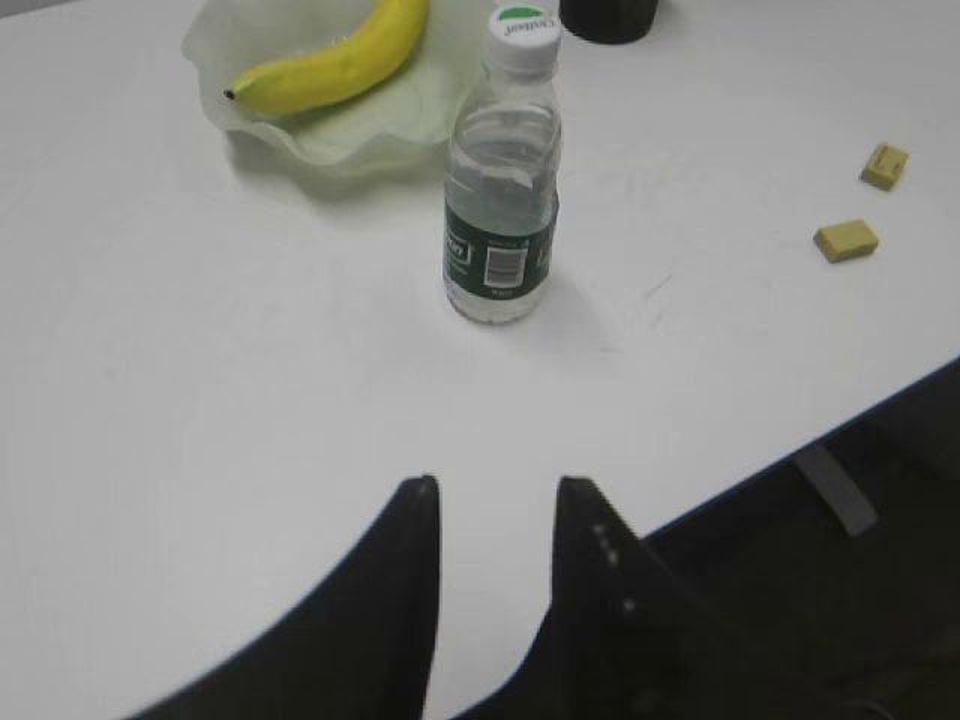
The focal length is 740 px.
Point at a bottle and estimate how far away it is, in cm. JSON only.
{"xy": [504, 143], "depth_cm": 32.9}
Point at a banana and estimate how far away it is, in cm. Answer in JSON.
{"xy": [327, 75], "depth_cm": 49.5}
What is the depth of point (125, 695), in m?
0.30
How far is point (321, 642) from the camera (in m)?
0.07
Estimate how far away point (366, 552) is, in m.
0.09
